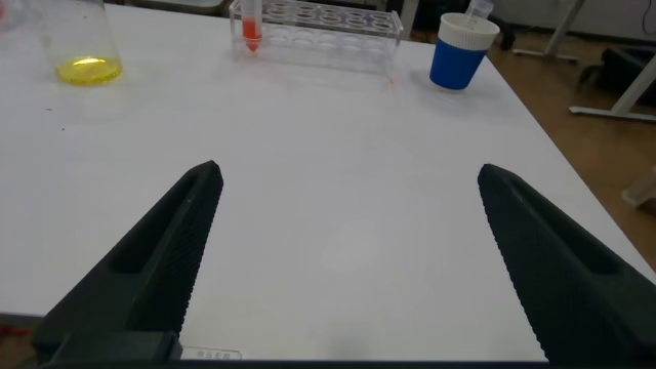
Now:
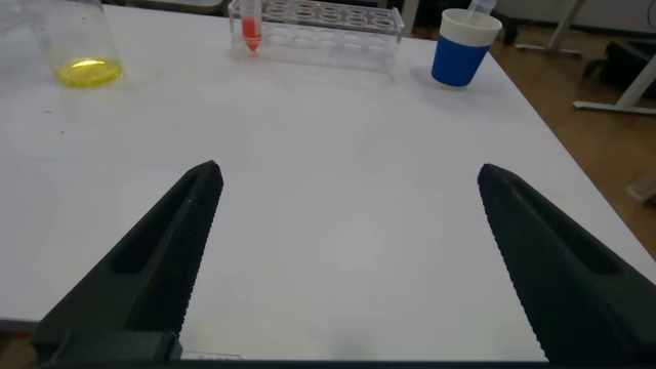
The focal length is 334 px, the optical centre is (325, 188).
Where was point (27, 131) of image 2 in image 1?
[27, 128]
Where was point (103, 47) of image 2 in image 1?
[104, 46]
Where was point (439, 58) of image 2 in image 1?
[437, 62]
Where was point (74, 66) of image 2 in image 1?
[75, 63]
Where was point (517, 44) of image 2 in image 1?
[514, 49]
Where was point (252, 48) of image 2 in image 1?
[252, 49]
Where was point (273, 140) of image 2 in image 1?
[272, 141]
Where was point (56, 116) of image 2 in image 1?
[57, 113]
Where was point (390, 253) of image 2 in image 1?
[387, 253]
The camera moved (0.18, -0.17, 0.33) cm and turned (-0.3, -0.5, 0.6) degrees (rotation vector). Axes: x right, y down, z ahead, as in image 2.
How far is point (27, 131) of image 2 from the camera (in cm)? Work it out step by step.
In image 1: (27, 128)
Lens distortion: small
Without the rotation = (27, 128) rotated by (0.3, 0.5, -0.6) degrees = (31, 130)
Parallax in x = 31 - 27 = 4 px, too small to triangulate
Depth ≈ 33.3 cm
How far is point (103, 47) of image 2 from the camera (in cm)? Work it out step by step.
In image 1: (104, 46)
Lens distortion: small
Without the rotation = (104, 46) rotated by (0.3, 0.5, -0.6) degrees = (106, 47)
Parallax in x = 106 - 103 = 3 px, too small to triangulate
Depth ≈ 39.1 cm
